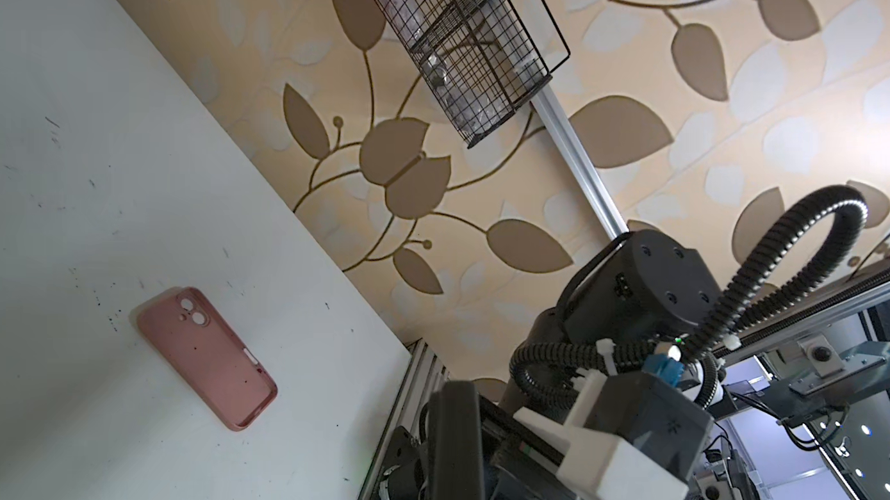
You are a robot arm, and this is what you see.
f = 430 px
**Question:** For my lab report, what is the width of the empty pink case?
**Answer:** 7.4 cm

